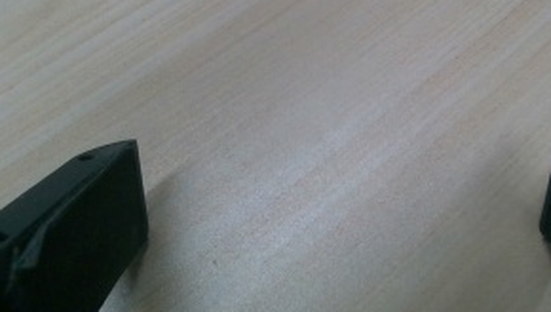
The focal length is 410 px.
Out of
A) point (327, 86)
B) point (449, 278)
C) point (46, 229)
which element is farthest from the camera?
point (327, 86)

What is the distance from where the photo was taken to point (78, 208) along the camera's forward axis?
67 mm

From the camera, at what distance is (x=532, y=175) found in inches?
4.01

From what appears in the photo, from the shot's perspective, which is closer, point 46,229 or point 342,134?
point 46,229

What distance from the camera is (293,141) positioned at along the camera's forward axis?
11.0cm

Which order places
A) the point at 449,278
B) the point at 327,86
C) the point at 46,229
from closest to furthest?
the point at 46,229 → the point at 449,278 → the point at 327,86

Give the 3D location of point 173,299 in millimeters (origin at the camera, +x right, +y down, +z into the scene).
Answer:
(-23, 32, 97)

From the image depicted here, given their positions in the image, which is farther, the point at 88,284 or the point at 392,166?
the point at 392,166

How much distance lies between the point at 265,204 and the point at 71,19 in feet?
0.287

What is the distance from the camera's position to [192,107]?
117 millimetres

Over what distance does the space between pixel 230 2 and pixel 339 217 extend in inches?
3.01

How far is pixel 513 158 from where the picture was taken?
0.104m

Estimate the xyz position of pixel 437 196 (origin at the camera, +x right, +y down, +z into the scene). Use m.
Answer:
(0.041, 0.010, 0.102)

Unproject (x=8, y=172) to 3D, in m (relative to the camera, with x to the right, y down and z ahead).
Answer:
(-0.070, 0.004, 0.113)

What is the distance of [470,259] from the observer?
0.313 ft

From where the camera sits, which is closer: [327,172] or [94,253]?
[94,253]

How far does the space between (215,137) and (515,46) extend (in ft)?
0.304

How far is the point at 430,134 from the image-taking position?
10.8cm

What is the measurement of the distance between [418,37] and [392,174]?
46 millimetres

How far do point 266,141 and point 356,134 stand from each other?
0.024 metres

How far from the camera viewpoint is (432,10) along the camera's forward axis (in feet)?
0.408

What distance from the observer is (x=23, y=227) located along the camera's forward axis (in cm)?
5.9

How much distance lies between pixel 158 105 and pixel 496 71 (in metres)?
0.098
